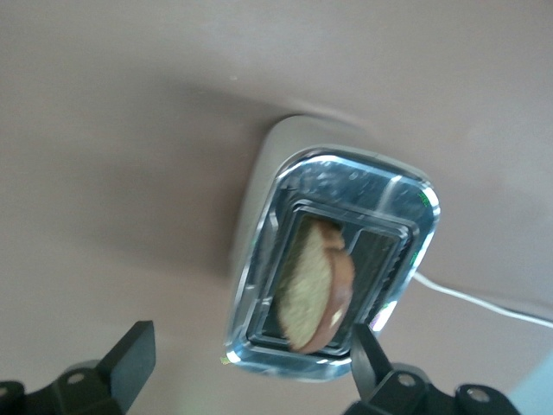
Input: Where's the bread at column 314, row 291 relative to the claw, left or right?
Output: right
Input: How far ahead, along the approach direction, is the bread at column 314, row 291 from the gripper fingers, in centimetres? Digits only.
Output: 10.1
